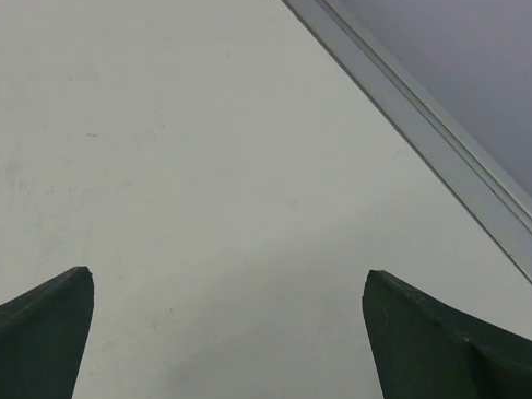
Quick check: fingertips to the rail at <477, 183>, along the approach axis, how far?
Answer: Around 126mm.
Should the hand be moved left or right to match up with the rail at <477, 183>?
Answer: Right.
